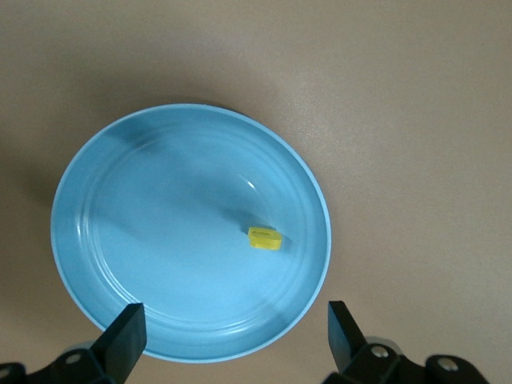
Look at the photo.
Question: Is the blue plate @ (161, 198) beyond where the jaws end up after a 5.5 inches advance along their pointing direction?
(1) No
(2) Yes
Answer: 1

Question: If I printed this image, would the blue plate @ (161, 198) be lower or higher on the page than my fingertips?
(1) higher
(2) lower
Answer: 1

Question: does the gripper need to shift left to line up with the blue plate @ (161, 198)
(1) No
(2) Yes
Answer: 2

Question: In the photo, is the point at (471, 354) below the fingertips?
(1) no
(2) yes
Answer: 2

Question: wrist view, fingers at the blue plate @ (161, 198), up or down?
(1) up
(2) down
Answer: 1

